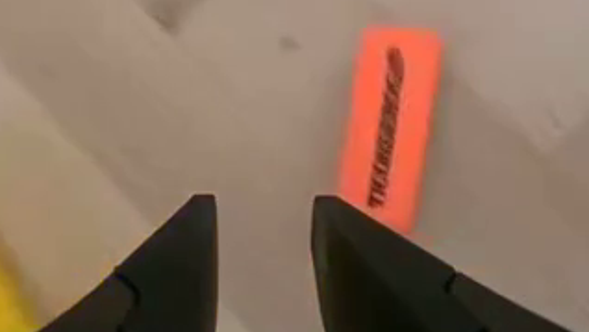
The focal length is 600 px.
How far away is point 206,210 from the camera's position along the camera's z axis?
3.81 inches

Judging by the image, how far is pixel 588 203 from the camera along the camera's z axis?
0.168 m

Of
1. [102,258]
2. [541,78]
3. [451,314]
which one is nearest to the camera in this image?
[451,314]

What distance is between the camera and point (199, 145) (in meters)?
0.181

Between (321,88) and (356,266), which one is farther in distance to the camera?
(321,88)

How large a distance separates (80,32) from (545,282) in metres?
0.153

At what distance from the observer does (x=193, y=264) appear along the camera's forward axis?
7.7 centimetres

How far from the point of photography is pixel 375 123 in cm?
16.9

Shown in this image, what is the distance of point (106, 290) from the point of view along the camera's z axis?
0.227 feet

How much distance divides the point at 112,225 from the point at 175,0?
2.88 inches

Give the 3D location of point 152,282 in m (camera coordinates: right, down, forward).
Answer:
(-0.017, 0.014, 0.071)

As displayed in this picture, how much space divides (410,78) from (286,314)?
7.7cm

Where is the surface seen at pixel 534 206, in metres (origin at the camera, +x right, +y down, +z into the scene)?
(0.063, 0.010, 0.170)

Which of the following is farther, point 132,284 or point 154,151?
point 154,151

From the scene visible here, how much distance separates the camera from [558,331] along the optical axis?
0.221 feet

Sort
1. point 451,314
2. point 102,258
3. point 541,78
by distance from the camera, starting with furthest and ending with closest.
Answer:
1. point 102,258
2. point 541,78
3. point 451,314

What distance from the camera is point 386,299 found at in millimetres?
76

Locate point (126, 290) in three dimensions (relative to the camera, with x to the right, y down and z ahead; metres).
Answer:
(-0.020, 0.014, 0.069)

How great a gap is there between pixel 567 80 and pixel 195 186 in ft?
0.349

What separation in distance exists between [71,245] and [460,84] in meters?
0.129

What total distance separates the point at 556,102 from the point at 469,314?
0.115m

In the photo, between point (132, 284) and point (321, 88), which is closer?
point (132, 284)

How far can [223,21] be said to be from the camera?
176mm
